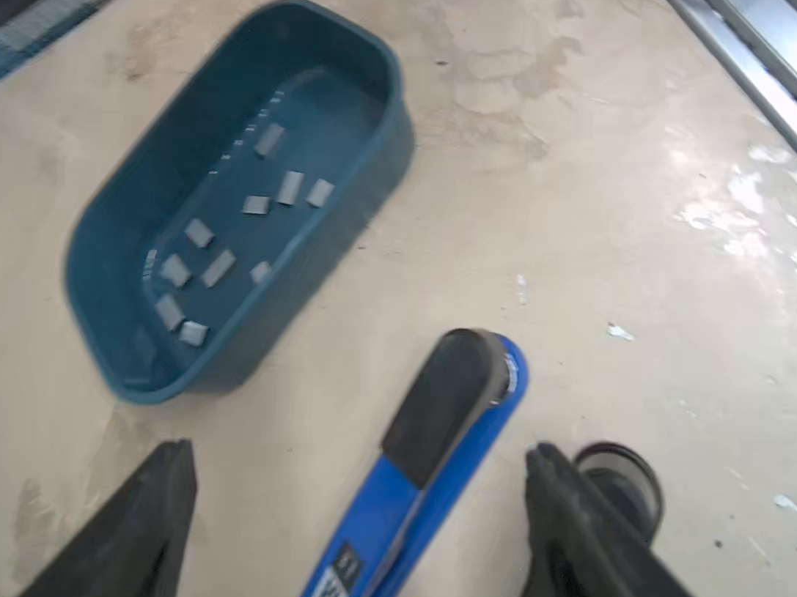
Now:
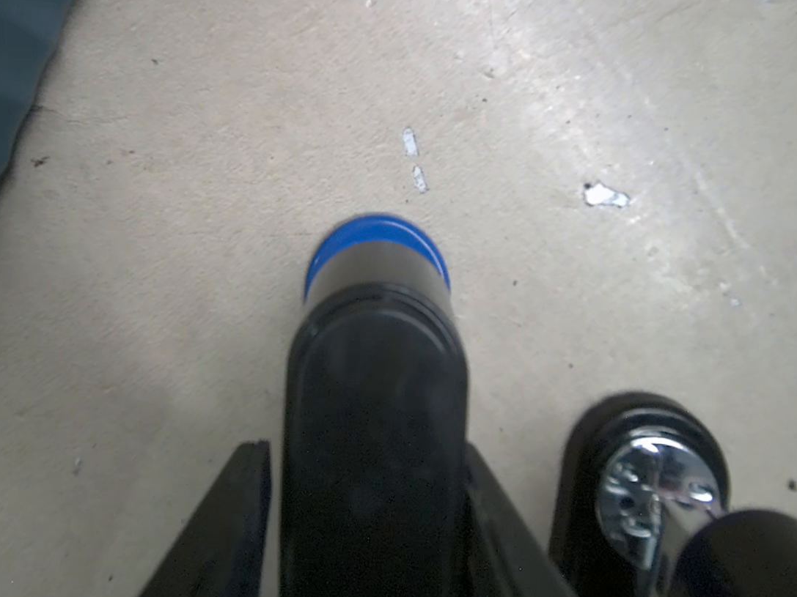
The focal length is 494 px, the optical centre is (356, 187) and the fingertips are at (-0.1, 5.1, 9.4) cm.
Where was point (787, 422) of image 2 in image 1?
[719, 501]
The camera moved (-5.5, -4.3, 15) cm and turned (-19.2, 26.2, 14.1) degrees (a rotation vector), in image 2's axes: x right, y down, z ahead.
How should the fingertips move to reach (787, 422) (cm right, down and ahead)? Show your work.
Match in image 1: (719, 501)
Lens distortion: small
Without the rotation = (719, 501) rotated by (19.2, -26.2, -14.1) degrees = (454, 223)
Disparity in x = 454 - 787 = -333 px
Pixels from centre = 454 - 356 = 98 px
Depth = (focal length · move right - pixels from centre · move ahead) / disparity = (494 · (-5.5) - 98 · 15) / (-333) = (-2717 - 1470) / (-333) = -4187 / (-333) = 12.6 cm
Right of the camera ≈ 11.1 cm
Down from the camera ≈ 5.6 cm
From the fingertips = (right, down, depth) - fingertips = (11.1, 5.6, 12.6) - (-0.1, 5.1, 9.4) = (11.2, 0.5, 3.2) cm
Is that point where the fingertips would close? no
